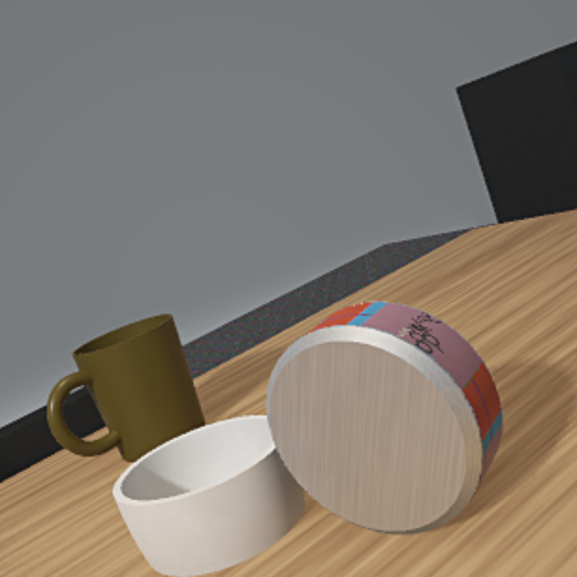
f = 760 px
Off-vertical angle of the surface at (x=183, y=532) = 4 deg
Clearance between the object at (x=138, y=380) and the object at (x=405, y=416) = 163 mm
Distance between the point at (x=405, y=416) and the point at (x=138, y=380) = 236 mm
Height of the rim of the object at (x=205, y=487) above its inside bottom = 30 mm
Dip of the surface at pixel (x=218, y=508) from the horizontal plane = 88 deg
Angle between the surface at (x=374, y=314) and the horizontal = 17 deg
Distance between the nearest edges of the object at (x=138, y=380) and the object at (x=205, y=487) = 92 mm
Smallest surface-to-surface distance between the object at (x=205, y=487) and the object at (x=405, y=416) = 8 mm
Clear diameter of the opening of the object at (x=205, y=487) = 76 mm
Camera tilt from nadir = 81 deg
